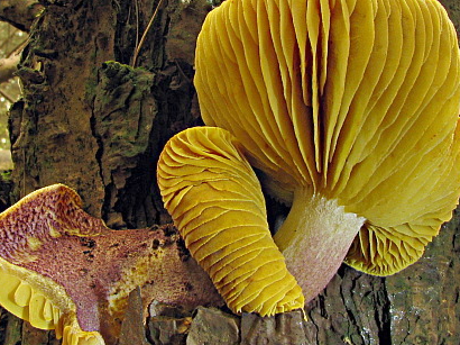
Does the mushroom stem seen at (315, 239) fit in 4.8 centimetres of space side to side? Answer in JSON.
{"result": true}
